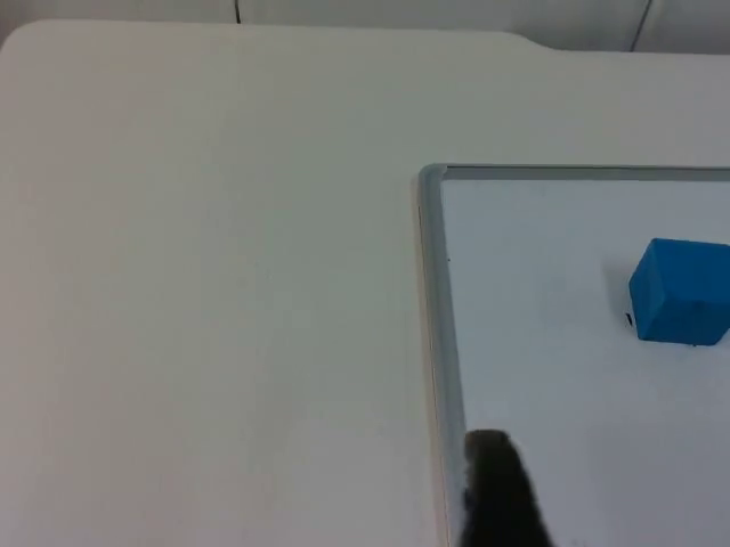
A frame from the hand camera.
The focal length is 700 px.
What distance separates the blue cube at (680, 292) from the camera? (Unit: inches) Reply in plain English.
The distance from the camera to the blue cube at (680, 292) is 16.8 inches.
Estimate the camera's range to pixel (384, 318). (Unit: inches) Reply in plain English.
Measured from the camera, pixel (384, 318) is 18.5 inches away.
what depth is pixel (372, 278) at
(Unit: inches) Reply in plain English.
From the viewpoint of this photo, pixel (372, 278) is 19.3 inches away.
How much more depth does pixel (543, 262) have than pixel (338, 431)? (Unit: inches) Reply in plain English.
Relative to pixel (338, 431), pixel (543, 262) is further back by 3.3 inches.
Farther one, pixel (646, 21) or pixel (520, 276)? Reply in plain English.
Seen from the camera, of pixel (646, 21) and pixel (520, 276) the further one is pixel (646, 21).
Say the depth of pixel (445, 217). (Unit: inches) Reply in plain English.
Looking through the camera, pixel (445, 217) is about 20.8 inches away.
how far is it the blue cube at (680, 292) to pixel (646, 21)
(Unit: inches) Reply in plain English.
distance from the blue cube at (680, 292) to pixel (646, 21) is roughly 15.6 inches
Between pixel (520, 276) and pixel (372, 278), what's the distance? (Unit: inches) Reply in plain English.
A straight line from pixel (520, 276) to pixel (372, 278) would be 4.1 inches long.
